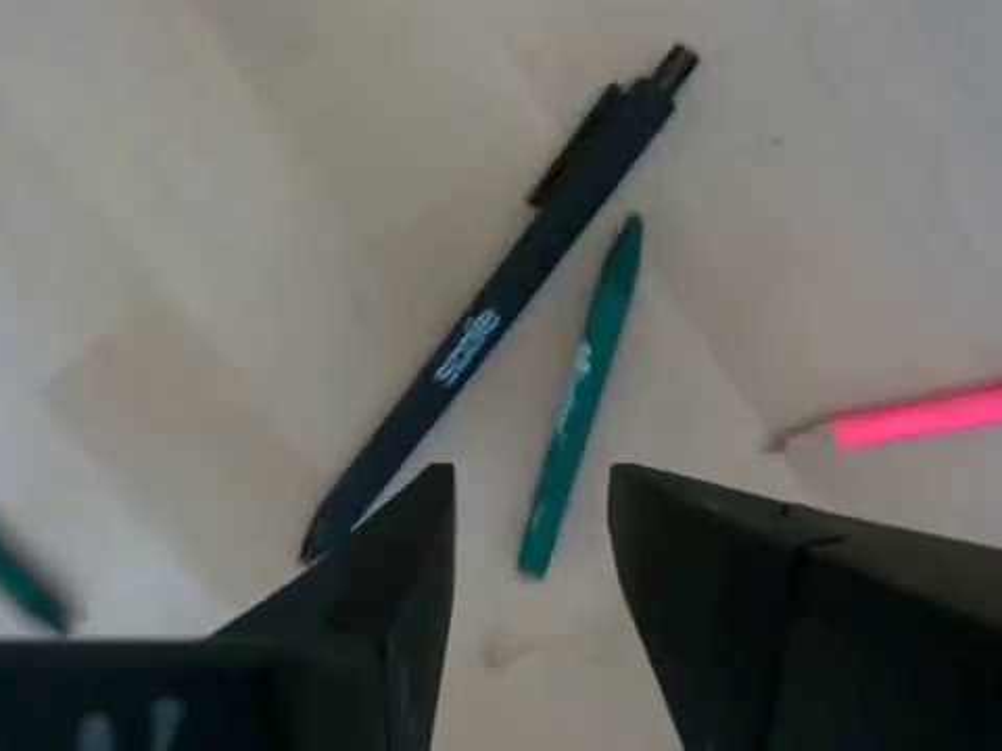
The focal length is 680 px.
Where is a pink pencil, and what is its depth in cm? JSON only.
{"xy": [986, 407], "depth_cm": 15.4}
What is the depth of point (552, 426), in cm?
16.6
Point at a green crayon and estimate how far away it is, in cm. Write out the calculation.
Location: (577, 397)
Opposite edges: (530, 574), (636, 216)
Size in pixels = sqrt((636 - 530)^2 + (574 - 216)^2) = 373 px
Actual size: about 9.2 cm
Distance from the camera = focal length * actual size / size in pixels = 680 * 9.2 / 373 = 16.8 cm
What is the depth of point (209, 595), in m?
0.189
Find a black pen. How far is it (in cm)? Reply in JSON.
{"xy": [495, 334], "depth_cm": 15.7}
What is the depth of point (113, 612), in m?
0.194
